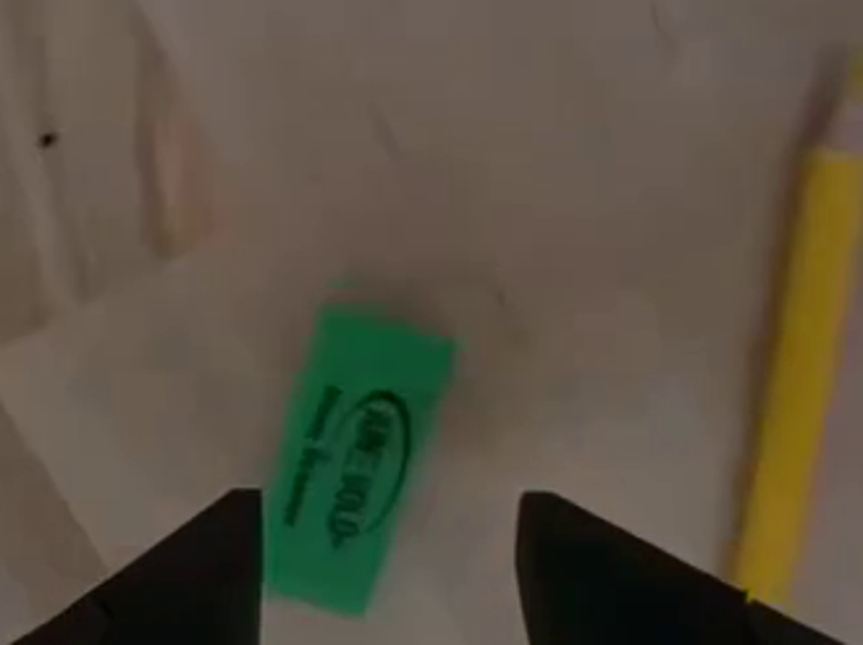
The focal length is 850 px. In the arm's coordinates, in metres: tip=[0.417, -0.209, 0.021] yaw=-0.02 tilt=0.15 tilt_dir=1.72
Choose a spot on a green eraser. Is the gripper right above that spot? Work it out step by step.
Green eraser: pixel (363, 460)
Going straight down, the gripper lands at: (400, 496)
Offset right in the image ≈ -0.005 m
Offset up in the image ≈ 0.006 m
Image right, in the arm's axes = (cos(yaw), sin(yaw)) = (cos(-0.02), sin(-0.02)) = (1.000, -0.020)
Image up, in the arm's axes = (-sin(yaw), cos(yaw)) = (0.020, 1.000)
Move = offset right × image right + offset up × image up = -0.005 × (1.000, -0.020) + 0.006 × (0.020, 1.000) = (-0.005, 0.006) m
New position = tip + move = (0.417, -0.209) + (-0.005, 0.006) = (0.412, -0.203) m
Distance to move = √((-0.005)² + 0.006²) = 0.008 m
Lined up (within 0.02 m)? 0.008 < 0.02, so yes
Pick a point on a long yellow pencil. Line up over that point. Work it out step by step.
Long yellow pencil: pixel (801, 344)
Going straight down, the gripper lands at: (400, 496)
Offset right in the image ≈ 0.058 m
Offset up in the image ≈ 0.022 m
Image right, in the arm's axes = (cos(yaw), sin(yaw)) = (cos(-0.02), sin(-0.02)) = (1.000, -0.020)
Image up, in the arm's axes = (-sin(yaw), cos(yaw)) = (0.020, 1.000)
Move = offset right × image right + offset up × image up = 0.058 × (1.000, -0.020) + 0.022 × (0.020, 1.000) = (0.058, 0.021) m
New position = tip + move = (0.417, -0.209) + (0.058, 0.021) = (0.475, -0.188) m
Distance to move = √(0.058² + 0.021²) = 0.062 m
Lined up before moving (within 0.02 m)? 0.062 ≥ 0.02, so no
